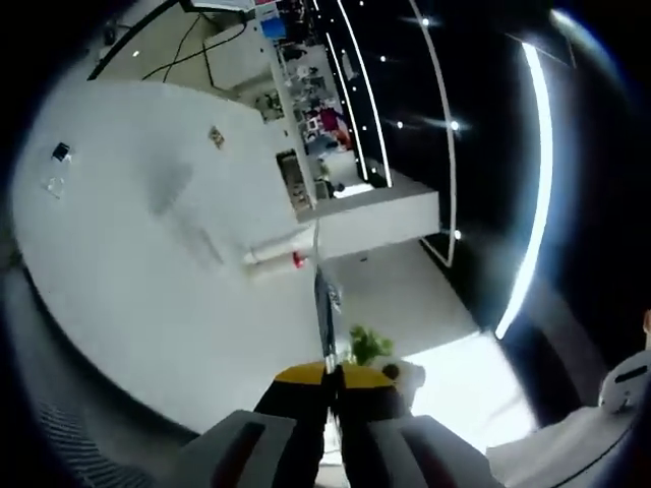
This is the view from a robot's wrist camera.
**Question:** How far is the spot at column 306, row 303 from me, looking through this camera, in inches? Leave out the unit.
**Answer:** 38.9

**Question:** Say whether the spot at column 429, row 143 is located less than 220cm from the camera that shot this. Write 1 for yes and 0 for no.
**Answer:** 0

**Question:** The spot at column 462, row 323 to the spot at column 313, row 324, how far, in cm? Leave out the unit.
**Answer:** 241.3

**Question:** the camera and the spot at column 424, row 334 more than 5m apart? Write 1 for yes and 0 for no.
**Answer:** 0

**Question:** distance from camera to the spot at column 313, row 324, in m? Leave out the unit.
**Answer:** 0.999

